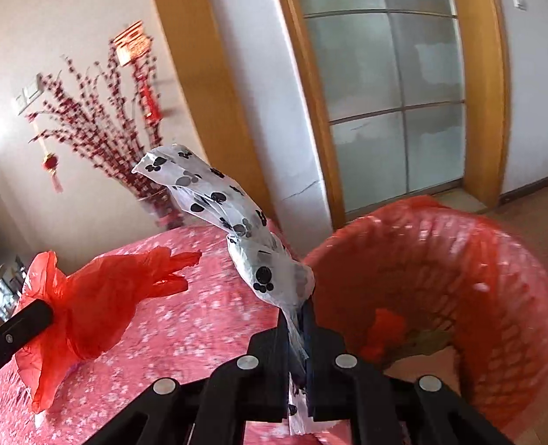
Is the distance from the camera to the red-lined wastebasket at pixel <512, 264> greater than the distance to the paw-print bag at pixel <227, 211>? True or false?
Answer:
True
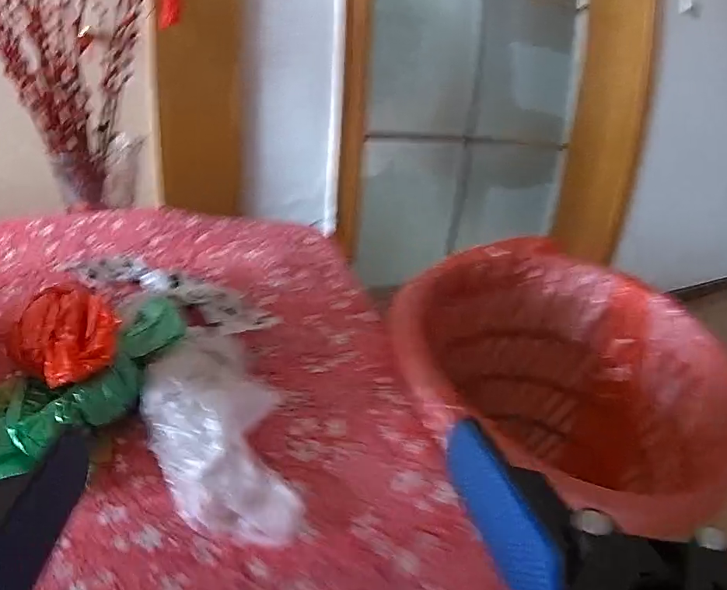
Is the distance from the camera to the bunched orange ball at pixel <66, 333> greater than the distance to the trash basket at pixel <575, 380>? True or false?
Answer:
False
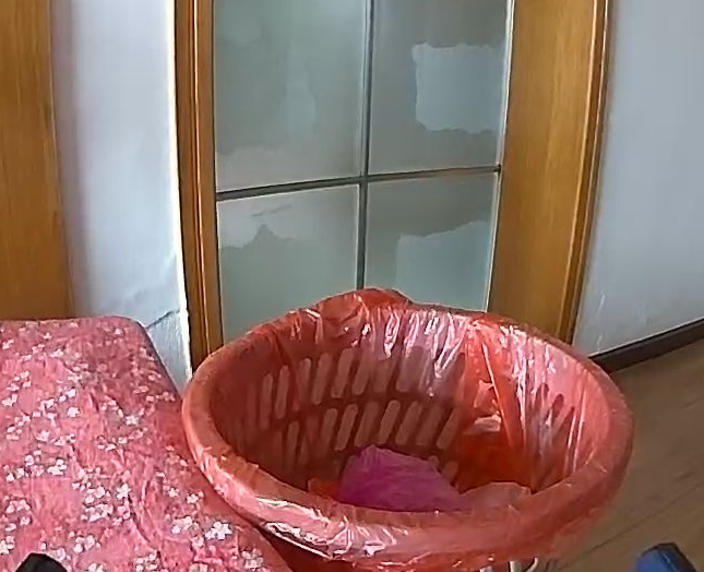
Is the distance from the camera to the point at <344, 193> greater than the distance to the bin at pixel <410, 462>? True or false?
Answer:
True
